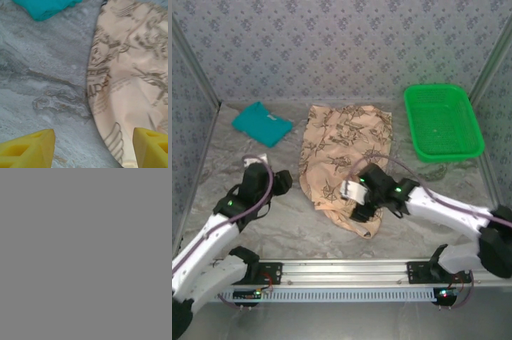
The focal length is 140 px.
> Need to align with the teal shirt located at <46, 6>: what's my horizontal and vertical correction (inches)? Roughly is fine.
Left: 4 inches and up: 4 inches
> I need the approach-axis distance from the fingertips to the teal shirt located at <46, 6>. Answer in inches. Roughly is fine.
10 inches
